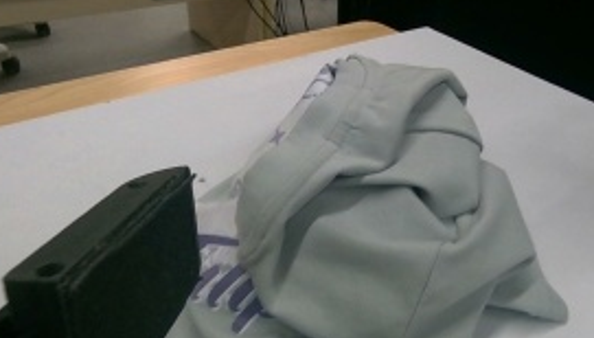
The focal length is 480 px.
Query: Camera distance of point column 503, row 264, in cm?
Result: roughly 22.0 centimetres
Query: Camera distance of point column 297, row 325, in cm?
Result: roughly 22.2 centimetres
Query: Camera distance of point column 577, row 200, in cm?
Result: roughly 31.9 centimetres
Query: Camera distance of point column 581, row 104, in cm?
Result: roughly 44.1 centimetres
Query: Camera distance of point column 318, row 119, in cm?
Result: roughly 24.5 centimetres
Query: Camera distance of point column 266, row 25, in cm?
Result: roughly 161.3 centimetres
